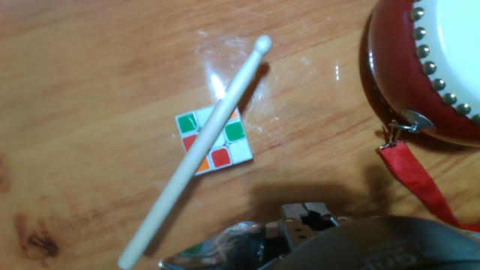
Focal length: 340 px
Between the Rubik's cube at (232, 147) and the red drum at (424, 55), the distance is 16.2 centimetres.
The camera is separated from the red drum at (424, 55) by 24.2 centimetres.
